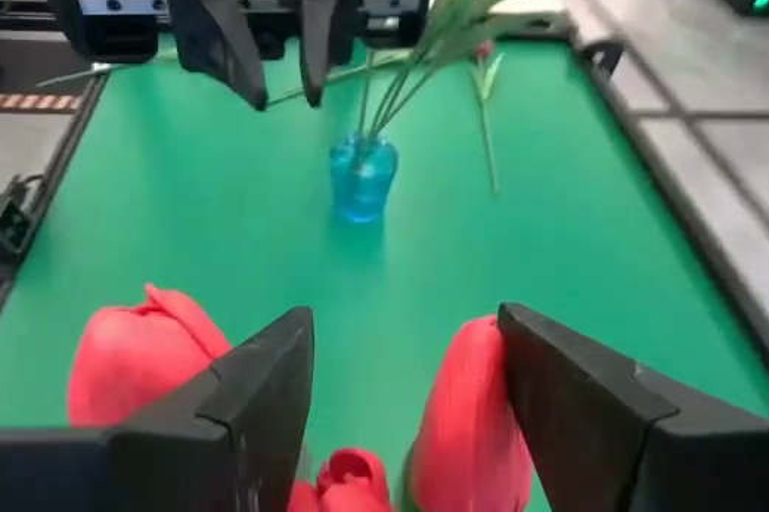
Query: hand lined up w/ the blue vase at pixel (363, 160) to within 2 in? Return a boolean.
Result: true
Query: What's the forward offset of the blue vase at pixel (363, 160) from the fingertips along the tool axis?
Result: approx. 15.0 in
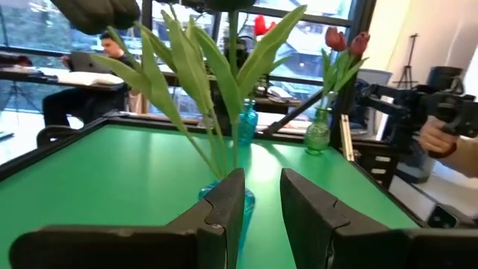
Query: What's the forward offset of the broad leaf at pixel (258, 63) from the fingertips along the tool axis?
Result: approx. 4.6 in
